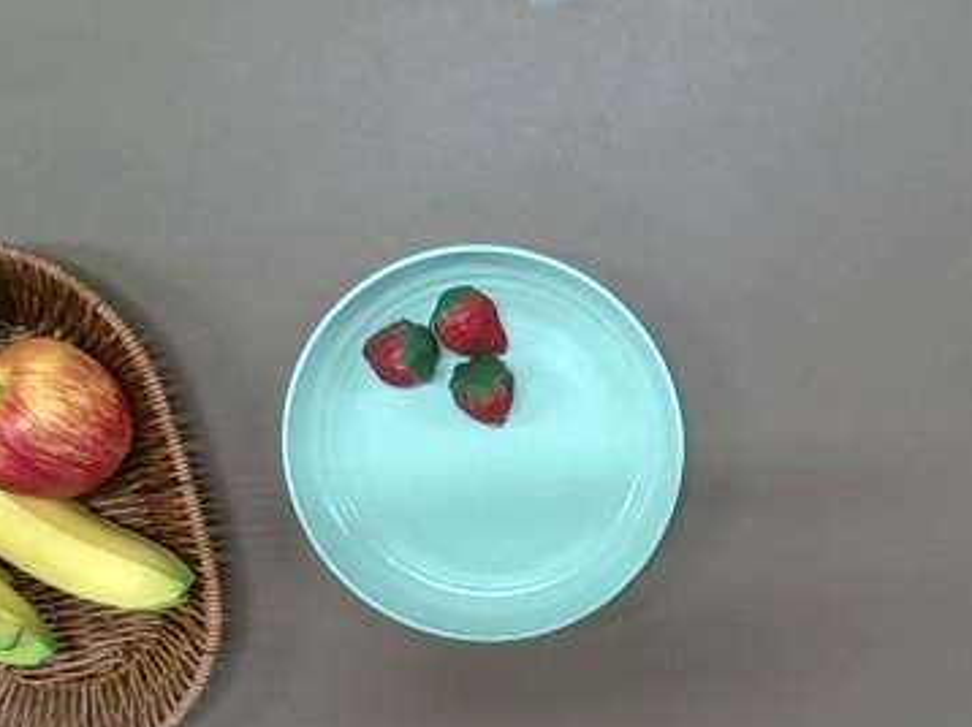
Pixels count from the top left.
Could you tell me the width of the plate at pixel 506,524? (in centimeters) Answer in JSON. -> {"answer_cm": 20}
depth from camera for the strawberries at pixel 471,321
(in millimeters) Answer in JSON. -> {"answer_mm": 498}
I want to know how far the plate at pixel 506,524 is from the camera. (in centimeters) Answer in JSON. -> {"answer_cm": 55}
